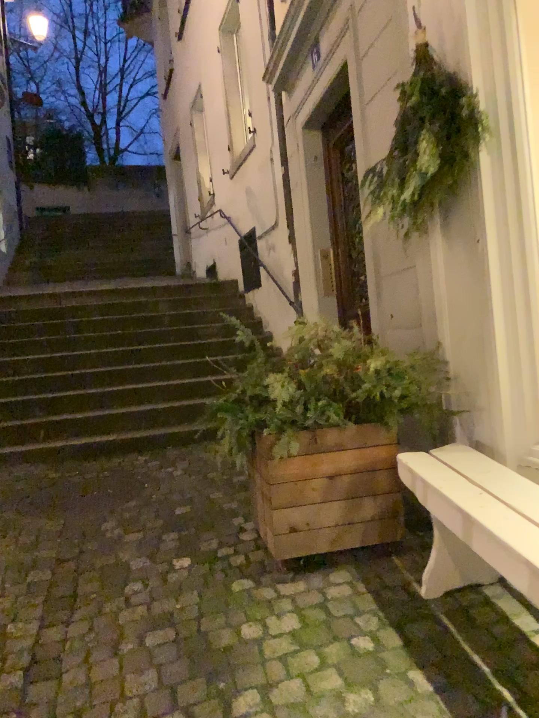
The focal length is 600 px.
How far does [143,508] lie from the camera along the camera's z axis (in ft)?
10.7

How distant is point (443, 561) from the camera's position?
2.09 meters

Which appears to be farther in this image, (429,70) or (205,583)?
(205,583)

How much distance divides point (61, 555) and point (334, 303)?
2295 mm

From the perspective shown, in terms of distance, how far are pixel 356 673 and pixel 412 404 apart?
3.15ft

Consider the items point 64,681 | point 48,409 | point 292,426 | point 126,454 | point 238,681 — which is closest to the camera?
point 238,681

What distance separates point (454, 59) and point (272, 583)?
200 centimetres

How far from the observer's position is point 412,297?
2668 millimetres

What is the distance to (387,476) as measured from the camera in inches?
92.0

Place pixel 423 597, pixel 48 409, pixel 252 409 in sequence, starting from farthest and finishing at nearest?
pixel 48 409, pixel 252 409, pixel 423 597

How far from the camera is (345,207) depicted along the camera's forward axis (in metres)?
3.80

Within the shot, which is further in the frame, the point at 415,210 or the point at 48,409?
the point at 48,409

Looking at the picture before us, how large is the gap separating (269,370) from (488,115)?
1.23 metres

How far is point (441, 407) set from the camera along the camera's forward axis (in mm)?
2416

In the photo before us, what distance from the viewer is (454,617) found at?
1896 millimetres

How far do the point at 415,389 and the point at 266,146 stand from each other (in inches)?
130

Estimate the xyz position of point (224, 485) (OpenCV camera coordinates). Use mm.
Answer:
(-256, 785, 3498)

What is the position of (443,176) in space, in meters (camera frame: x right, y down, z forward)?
(0.61, -0.61, 2.08)

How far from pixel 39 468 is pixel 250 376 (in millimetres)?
2357

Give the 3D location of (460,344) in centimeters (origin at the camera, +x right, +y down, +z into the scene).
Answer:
(74, -2, 229)

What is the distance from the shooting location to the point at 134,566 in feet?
8.39

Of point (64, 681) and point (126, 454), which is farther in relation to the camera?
point (126, 454)

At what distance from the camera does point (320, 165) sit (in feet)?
13.6
